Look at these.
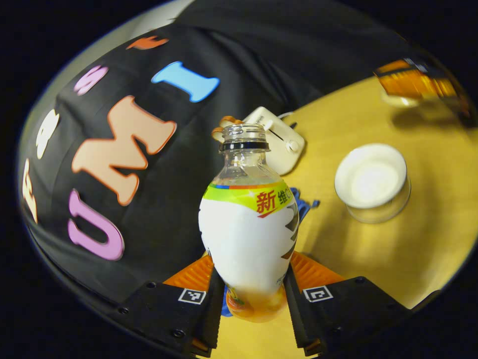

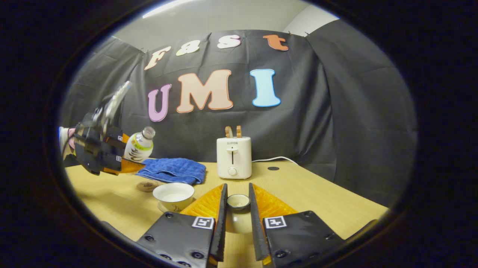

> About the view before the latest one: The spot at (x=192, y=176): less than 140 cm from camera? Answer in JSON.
{"result": true}
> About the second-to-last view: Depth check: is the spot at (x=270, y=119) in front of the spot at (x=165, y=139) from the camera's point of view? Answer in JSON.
{"result": true}
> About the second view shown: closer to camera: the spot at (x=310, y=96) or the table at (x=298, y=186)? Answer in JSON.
{"result": "table at (x=298, y=186)"}
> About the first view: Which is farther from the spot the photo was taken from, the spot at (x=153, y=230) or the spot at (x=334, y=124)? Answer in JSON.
{"result": "spot at (x=153, y=230)"}
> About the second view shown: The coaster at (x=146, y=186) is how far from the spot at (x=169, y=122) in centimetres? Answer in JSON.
{"result_cm": 65.3}
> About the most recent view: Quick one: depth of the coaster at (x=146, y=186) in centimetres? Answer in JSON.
{"result_cm": 27.4}
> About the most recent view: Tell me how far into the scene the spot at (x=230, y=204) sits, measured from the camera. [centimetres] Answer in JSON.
{"result_cm": 11.2}
